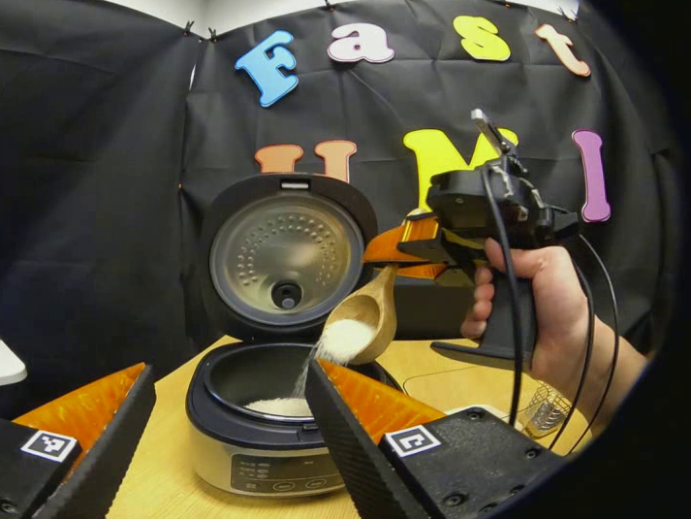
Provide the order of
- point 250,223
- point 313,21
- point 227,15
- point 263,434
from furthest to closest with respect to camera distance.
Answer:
point 227,15 > point 313,21 > point 250,223 > point 263,434

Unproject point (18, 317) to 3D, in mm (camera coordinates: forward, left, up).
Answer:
(453, 828, -214)

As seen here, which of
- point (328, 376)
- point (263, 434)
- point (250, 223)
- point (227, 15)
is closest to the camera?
point (328, 376)

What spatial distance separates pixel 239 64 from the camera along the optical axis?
870 millimetres

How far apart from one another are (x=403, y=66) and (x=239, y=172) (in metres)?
0.639

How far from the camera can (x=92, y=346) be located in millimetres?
640

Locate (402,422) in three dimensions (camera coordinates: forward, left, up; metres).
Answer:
(0.098, -0.027, -0.066)

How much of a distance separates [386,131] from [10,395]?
138.6 centimetres

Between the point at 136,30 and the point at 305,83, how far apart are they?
659mm

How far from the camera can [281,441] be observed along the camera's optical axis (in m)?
0.184

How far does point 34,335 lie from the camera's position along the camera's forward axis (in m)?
0.492

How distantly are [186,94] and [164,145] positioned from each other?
273mm

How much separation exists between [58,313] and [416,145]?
1116mm

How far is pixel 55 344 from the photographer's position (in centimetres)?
54.5

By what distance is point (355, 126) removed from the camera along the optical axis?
2.639ft

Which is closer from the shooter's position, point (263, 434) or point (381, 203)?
point (263, 434)

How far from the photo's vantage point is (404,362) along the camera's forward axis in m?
0.671

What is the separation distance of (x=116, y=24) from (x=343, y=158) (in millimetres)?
934

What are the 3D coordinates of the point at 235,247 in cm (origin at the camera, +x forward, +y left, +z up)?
(33.4, 12.5, 1.5)

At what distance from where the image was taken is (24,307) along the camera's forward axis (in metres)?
0.470

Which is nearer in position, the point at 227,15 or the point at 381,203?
the point at 381,203

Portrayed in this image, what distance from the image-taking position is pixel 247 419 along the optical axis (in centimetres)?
20.6

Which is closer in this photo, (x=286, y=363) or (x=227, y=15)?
(x=286, y=363)
